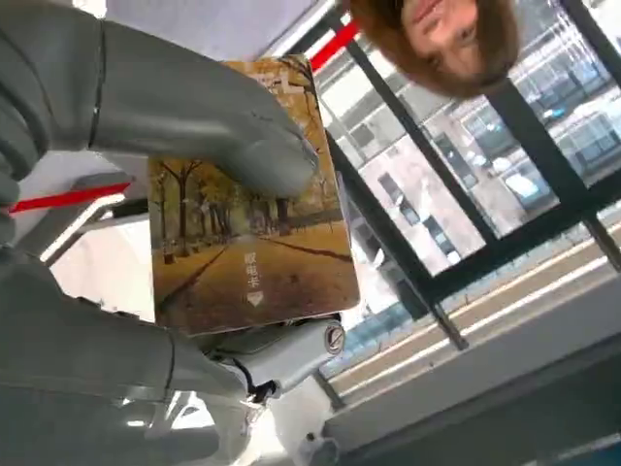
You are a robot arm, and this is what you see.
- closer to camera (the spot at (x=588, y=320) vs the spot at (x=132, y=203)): the spot at (x=132, y=203)
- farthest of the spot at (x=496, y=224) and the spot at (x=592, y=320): the spot at (x=496, y=224)
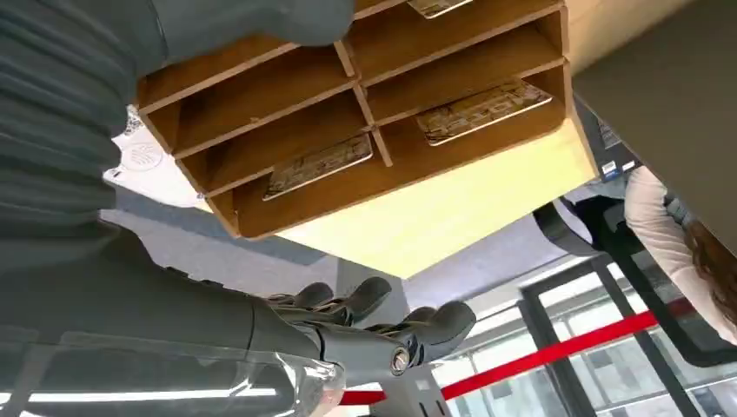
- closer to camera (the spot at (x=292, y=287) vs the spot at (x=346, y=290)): the spot at (x=346, y=290)
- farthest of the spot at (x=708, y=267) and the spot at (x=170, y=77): the spot at (x=708, y=267)
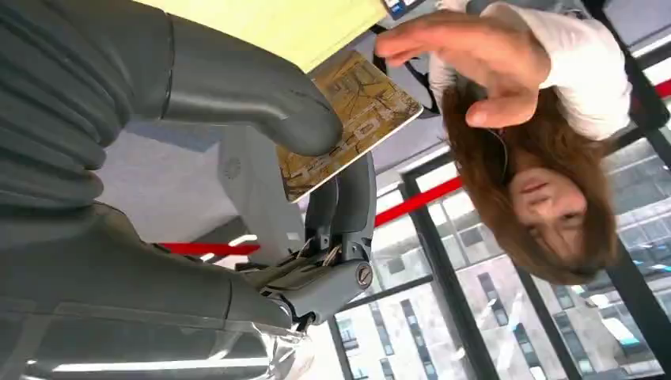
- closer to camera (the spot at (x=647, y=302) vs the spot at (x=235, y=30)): the spot at (x=235, y=30)
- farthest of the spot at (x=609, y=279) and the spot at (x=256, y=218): the spot at (x=609, y=279)
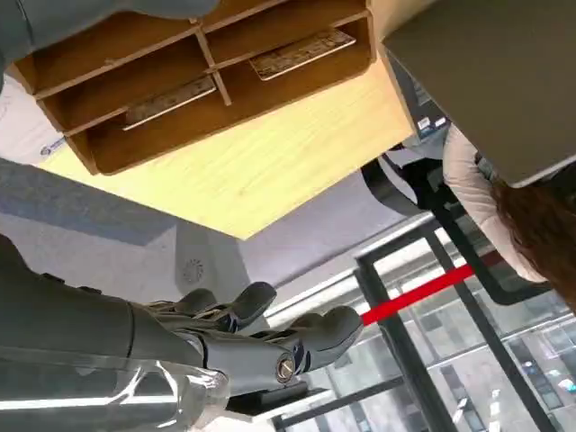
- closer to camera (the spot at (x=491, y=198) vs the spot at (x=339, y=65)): the spot at (x=339, y=65)
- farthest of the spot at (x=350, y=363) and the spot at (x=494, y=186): the spot at (x=350, y=363)
